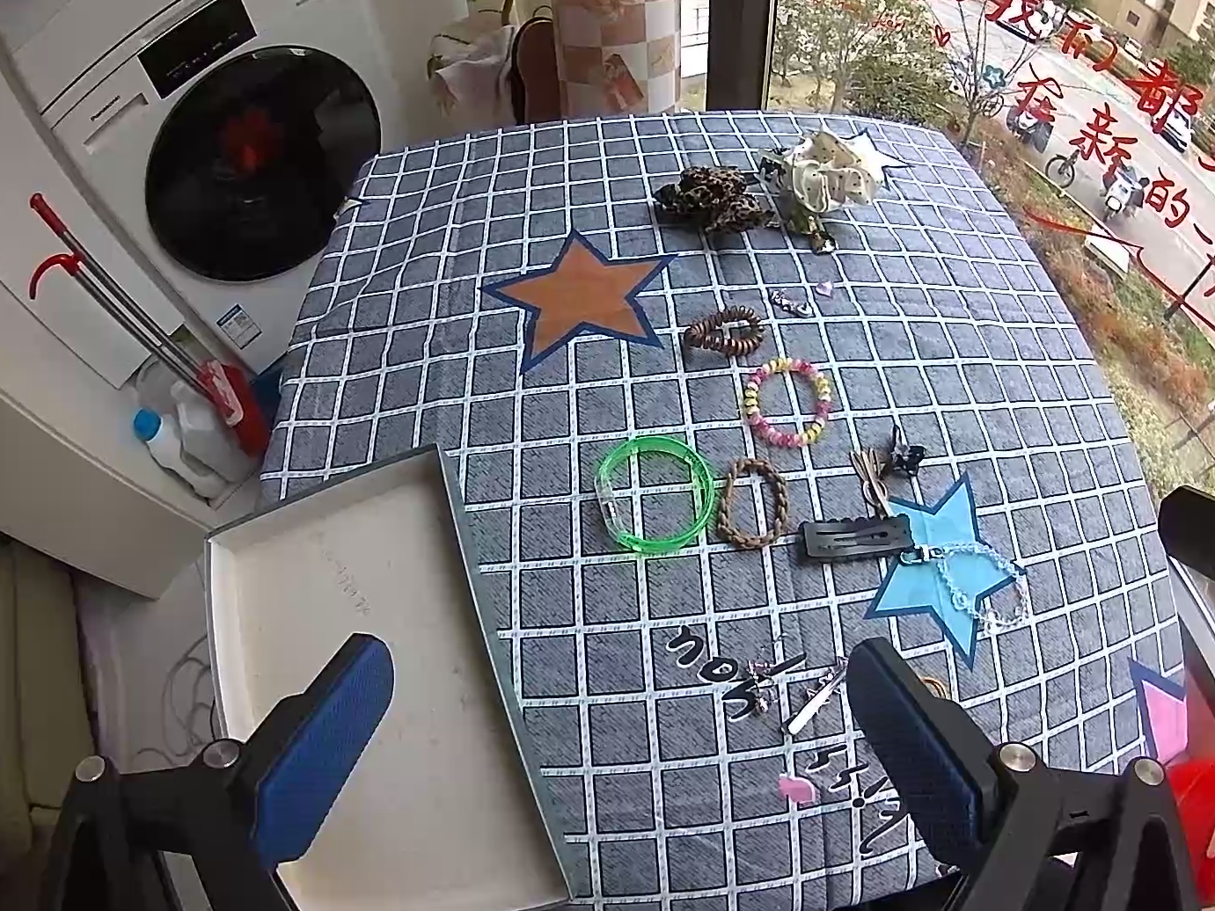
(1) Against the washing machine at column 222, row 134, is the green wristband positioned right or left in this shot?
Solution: Right.
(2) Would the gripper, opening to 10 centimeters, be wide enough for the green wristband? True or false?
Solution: True.
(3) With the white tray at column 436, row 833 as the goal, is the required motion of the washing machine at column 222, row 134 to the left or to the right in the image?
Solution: Right.
